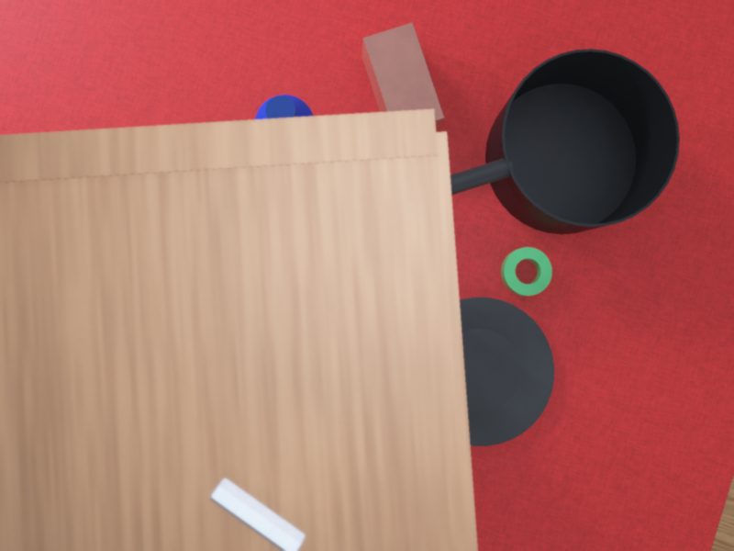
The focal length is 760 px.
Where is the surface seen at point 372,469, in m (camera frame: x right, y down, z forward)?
(0.002, 0.059, 0.232)

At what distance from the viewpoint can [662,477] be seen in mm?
945

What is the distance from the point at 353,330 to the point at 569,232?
29.20 inches

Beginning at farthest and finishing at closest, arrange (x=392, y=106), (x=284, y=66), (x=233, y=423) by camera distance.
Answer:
(x=284, y=66) → (x=392, y=106) → (x=233, y=423)

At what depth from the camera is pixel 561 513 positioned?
939 mm

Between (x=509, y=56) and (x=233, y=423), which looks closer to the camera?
(x=233, y=423)

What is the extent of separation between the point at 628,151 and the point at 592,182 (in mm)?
60

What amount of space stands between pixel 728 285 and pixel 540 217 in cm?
28.5

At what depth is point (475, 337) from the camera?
941mm

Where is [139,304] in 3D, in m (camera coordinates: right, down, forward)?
(-0.069, 0.009, 0.232)

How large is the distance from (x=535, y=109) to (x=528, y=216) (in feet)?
0.496

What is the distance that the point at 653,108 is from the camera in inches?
34.81

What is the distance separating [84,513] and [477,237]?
766mm

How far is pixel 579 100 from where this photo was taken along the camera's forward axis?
95.9cm

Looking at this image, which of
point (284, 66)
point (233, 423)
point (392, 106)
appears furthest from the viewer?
point (284, 66)

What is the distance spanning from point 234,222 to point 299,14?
0.789m

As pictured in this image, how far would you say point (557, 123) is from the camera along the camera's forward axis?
95.7 cm

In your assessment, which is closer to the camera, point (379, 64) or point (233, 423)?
point (233, 423)

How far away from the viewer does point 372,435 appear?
0.232 meters

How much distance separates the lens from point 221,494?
22.3 cm

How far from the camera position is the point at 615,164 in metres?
0.957

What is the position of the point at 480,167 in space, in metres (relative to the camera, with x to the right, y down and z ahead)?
(0.125, -0.119, 0.837)
